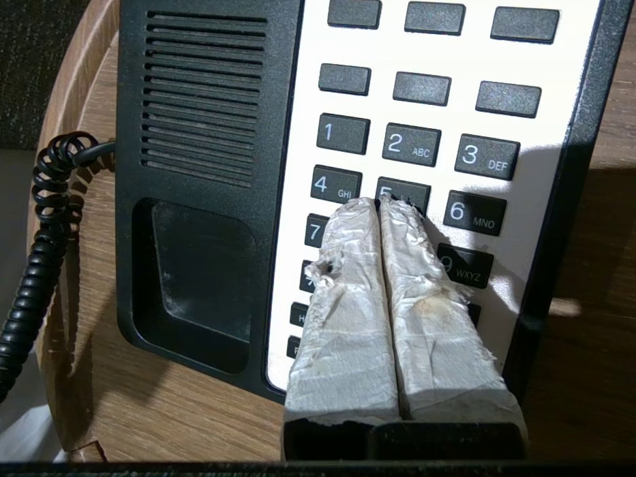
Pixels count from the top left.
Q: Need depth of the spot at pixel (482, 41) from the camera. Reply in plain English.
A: Relative to the camera, the spot at pixel (482, 41) sits at a depth of 4.2 inches.
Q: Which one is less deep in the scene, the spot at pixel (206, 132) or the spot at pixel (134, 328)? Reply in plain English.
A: In this photo, of the spot at pixel (206, 132) and the spot at pixel (134, 328), the one closer to the camera is the spot at pixel (206, 132).
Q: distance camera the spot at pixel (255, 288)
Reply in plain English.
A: The range from the camera to the spot at pixel (255, 288) is 5.9 inches.
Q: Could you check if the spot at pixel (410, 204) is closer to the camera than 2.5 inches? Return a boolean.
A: False
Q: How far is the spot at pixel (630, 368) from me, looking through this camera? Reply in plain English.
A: The estimated depth of the spot at pixel (630, 368) from the camera is 5.4 inches.
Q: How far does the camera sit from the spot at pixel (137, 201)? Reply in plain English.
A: In camera coordinates, the spot at pixel (137, 201) has a depth of 6.4 inches.
